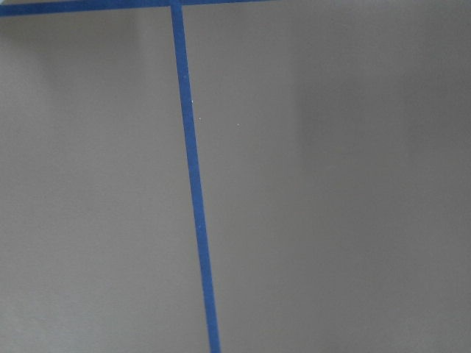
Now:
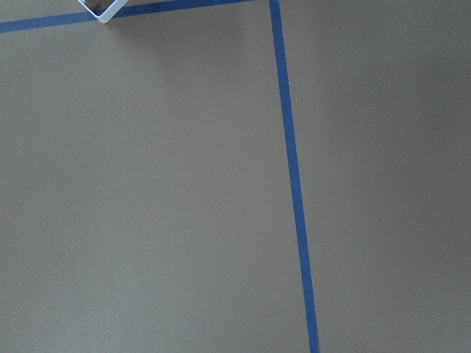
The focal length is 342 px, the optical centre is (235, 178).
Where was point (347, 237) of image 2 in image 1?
[254, 268]
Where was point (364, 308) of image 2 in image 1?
[271, 342]
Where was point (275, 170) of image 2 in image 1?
[176, 196]
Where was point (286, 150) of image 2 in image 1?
[189, 174]
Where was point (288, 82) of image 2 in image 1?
[192, 100]
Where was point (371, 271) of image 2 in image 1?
[278, 304]
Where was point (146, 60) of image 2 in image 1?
[26, 68]
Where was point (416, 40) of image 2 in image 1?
[328, 61]
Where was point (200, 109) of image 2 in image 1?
[90, 126]
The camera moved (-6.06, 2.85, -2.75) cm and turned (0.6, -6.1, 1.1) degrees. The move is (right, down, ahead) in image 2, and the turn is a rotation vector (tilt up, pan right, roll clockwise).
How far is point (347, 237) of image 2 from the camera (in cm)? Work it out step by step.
In image 1: (254, 268)
Lens distortion: small
With the camera's turn undone = (254, 268) rotated by (-0.6, 6.1, -1.1) degrees = (293, 272)
Shift in x = 293 − 347 = -54 px
Pixels from centre = 293 − 235 = 58 px
Depth = (focal length × move right − pixels from centre × move ahead) / shift = (342 × (-6.06) − 58 × (-2.75)) / (-54) = (-2072.52 − (-159.5)) / (-54) = -1913.02 / (-54) = 35.4 cm
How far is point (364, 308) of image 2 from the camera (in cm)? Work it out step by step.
In image 1: (271, 342)
Lens distortion: small
With the camera's turn undone = (271, 342) rotated by (-0.6, 6.1, -1.1) degrees = (312, 348)
Shift in x = 312 − 364 = -52 px
Pixels from centre = 312 − 235 = 77 px
Depth = (focal length × move right − pixels from centre × move ahead) / shift = (342 × (-6.06) − 77 × (-2.75)) / (-52) = (-2072.52 − (-211.75)) / (-52) = -1860.77 / (-52) = 35.8 cm
